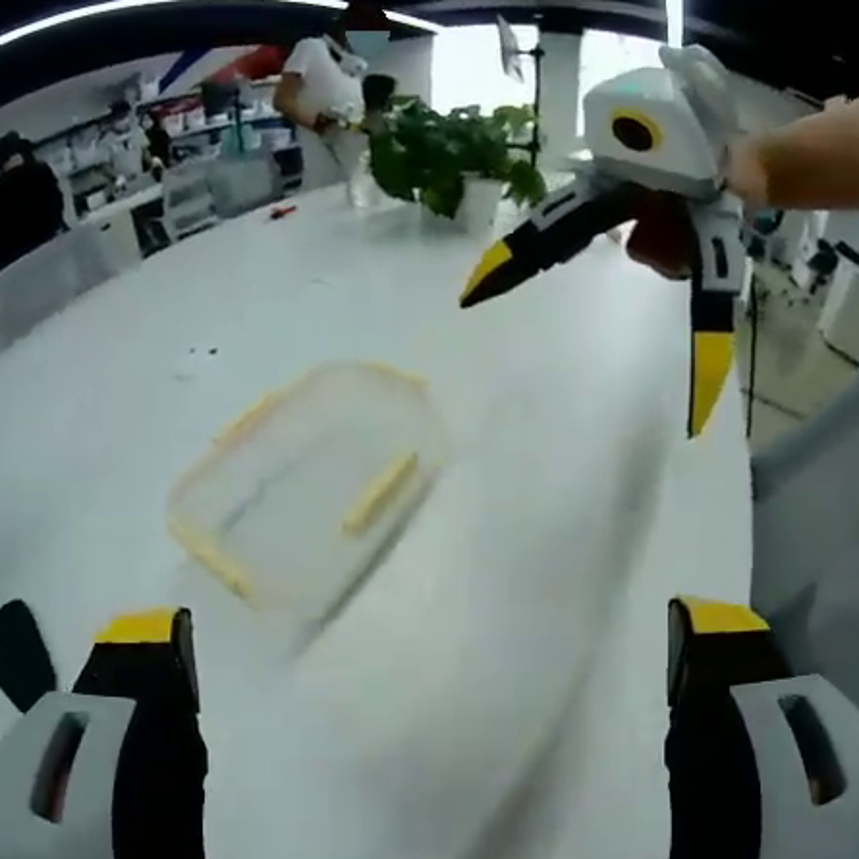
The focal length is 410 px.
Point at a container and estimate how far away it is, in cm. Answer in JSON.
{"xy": [302, 495], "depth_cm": 29.8}
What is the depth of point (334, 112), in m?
1.11
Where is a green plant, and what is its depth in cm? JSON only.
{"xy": [423, 149], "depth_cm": 63.4}
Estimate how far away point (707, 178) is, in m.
0.14
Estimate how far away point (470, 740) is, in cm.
17.3
